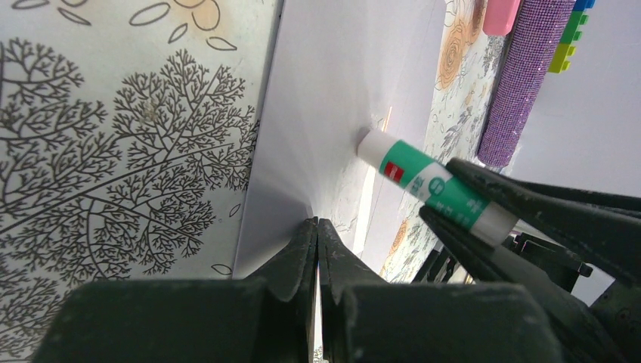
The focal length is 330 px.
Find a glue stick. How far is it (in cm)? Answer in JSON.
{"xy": [401, 162], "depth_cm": 14.3}
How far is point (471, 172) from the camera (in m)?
0.13
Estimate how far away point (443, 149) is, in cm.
28.1
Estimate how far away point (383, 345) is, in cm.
3.0
